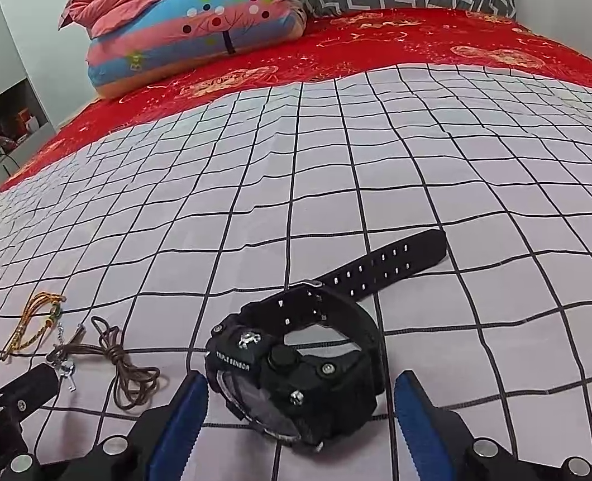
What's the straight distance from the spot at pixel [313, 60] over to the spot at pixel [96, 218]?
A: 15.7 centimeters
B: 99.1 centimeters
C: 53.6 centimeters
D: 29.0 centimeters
C
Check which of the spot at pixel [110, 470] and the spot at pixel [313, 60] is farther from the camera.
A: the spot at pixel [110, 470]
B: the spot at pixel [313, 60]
B
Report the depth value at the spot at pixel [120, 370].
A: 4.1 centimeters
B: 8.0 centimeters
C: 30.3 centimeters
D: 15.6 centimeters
D
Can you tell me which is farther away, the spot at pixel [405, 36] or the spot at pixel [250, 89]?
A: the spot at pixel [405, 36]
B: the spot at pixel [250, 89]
A
